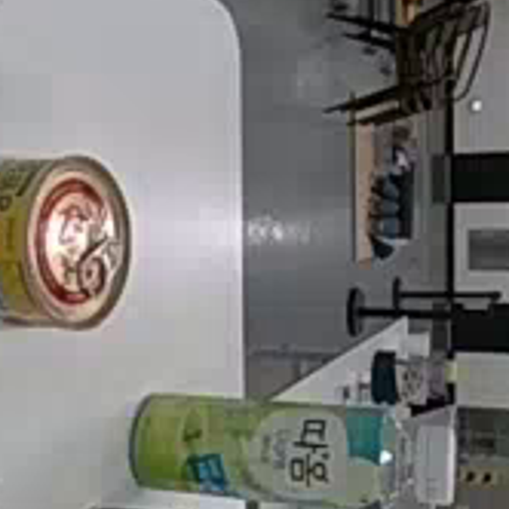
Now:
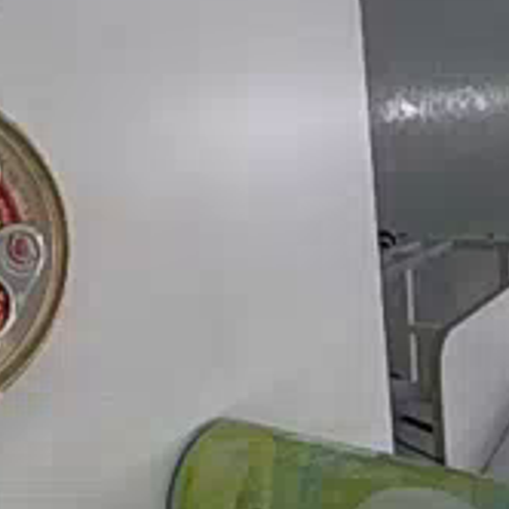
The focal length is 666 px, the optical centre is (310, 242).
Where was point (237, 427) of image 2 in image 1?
[170, 395]
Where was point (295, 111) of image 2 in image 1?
[205, 204]
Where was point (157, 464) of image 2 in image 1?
[125, 413]
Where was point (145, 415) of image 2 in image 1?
[122, 378]
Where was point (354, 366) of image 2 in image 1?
[226, 383]
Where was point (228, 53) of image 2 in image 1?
[177, 163]
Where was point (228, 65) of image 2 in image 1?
[176, 170]
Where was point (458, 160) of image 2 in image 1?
[256, 281]
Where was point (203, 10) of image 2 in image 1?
[168, 136]
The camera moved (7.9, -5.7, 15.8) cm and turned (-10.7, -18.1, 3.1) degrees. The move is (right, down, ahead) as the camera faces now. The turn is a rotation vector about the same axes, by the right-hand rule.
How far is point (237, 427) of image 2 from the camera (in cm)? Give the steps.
Same point in image 1: (170, 395)
Lens distortion: small
Without the rotation = (170, 395) rotated by (10.7, 18.1, -3.1) degrees = (389, 267)
Disparity in y = 267 − 427 = -160 px
Pixels from centre = 267 − 242 = 25 px
Depth = (focal length × move down − pixels from centre × move ahead) ÷ disparity = (666 × (-5.7) − 25 × 15.8) ÷ (-160) = (-3796.2 − 395) ÷ (-160) = -4191.2 ÷ (-160) = 26.2 cm
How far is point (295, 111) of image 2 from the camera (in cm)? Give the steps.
Same point in image 1: (205, 204)
Lens distortion: small
Without the rotation = (205, 204) rotated by (10.7, 18.1, -3.1) degrees = (412, 76)
Disparity in x = 412 − 295 = 117 px
Pixels from centre = 412 − 310 = 102 px
Depth = (focal length × move right − pixels from centre × move ahead) ÷ disparity = (666 × 7.9 − 102 × 15.8) ÷ 117 = (5261.4 − 1611.6) ÷ 117 = 3649.8 ÷ 117 = 31.2 cm
